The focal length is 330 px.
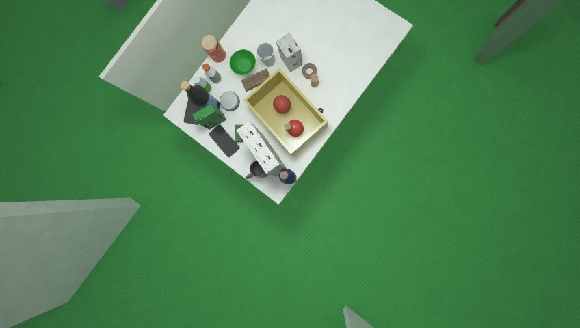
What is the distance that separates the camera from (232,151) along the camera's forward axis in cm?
144.1

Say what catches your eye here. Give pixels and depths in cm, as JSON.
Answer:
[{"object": "cup", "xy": [266, 53], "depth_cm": 144.6}, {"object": "can", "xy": [230, 101], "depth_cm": 143.4}, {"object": "bottle", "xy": [212, 73], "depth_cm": 137.4}, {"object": "mug", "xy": [256, 171], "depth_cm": 142.9}]

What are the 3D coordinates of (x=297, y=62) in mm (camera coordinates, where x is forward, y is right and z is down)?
(1400, 34, -436)

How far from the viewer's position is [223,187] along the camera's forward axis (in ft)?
7.235

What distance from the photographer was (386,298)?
2.049m

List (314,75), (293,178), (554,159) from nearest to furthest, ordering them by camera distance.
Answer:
(293,178) < (314,75) < (554,159)

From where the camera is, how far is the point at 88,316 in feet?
7.276

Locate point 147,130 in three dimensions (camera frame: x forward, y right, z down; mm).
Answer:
(2290, -1001, -233)

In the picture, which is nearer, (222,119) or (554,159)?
(222,119)

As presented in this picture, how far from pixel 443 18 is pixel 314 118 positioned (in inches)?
55.18

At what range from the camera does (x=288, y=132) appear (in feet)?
4.528

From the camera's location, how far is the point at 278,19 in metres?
1.482

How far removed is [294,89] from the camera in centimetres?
135.8

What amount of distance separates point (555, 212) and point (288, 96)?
182.6 cm

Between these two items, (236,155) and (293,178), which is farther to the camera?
(236,155)

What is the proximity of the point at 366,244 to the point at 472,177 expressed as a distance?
794 millimetres

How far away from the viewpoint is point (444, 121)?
6.912 ft

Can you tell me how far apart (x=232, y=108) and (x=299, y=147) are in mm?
356
